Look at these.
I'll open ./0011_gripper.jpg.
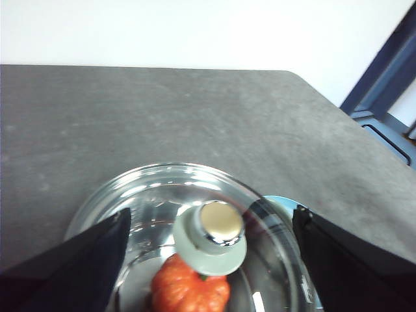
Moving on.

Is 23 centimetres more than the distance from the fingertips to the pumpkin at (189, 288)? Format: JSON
{"result": true}
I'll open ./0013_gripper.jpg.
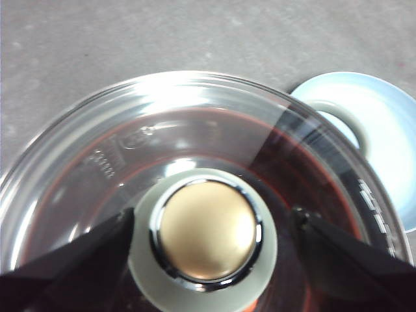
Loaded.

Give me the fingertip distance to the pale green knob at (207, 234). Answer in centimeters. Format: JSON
{"result_cm": 1.8}
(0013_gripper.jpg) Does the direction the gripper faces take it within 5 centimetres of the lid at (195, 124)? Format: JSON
{"result": true}
